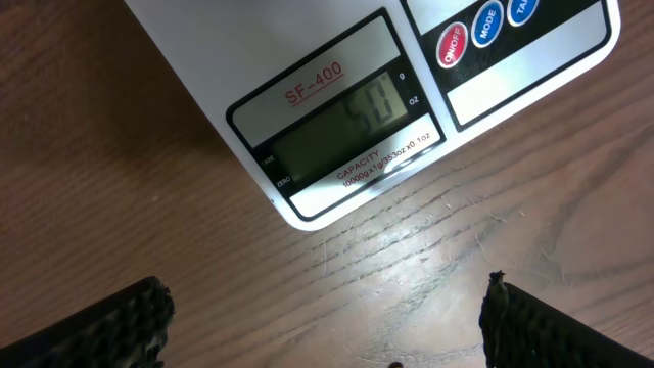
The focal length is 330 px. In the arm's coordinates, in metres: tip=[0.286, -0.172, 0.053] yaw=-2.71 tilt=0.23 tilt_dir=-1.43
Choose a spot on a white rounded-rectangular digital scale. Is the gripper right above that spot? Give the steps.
White rounded-rectangular digital scale: pixel (343, 87)
Spot straight below the gripper: (318, 236)
Offset right in the picture ≈ 0.008 m
Offset up in the picture ≈ 0.061 m
Picture right, in the arm's axes = (cos(yaw), sin(yaw)) = (cos(-2.71), sin(-2.71)) = (-0.908, -0.418)
Picture up, in the arm's axes = (-sin(yaw), cos(yaw)) = (0.418, -0.908)
Move = offset right × picture right + offset up × picture up = 0.008 × (-0.908, -0.418) + 0.061 × (0.418, -0.908) = (0.018, -0.059) m
Goal = tip + move = (0.286, -0.172) + (0.018, -0.059) = (0.304, -0.231) m
Distance to move = √(0.018² + (-0.059)²) = 0.062 m
Lined up (within 0.02 m)? 0.062 ≥ 0.02, so no
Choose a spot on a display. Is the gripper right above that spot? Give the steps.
Display: pixel (351, 124)
Spot straight below the gripper: (318, 236)
Offset right in the picture ≈ 0.012 m
Offset up in the picture ≈ 0.048 m
Picture right, in the arm's axes = (cos(yaw), sin(yaw)) = (cos(-2.71), sin(-2.71)) = (-0.908, -0.418)
Picture up, in the arm's axes = (-sin(yaw), cos(yaw)) = (0.418, -0.908)
Move = offset right × picture right + offset up × picture up = 0.012 × (-0.908, -0.418) + 0.048 × (0.418, -0.908) = (0.009, -0.049) m
Goal = tip + move = (0.286, -0.172) + (0.009, -0.049) = (0.295, -0.221) m
Distance to move = √(0.009² + (-0.049)²) = 0.050 m
Lined up (within 0.02 m)? 0.050 ≥ 0.02, so no
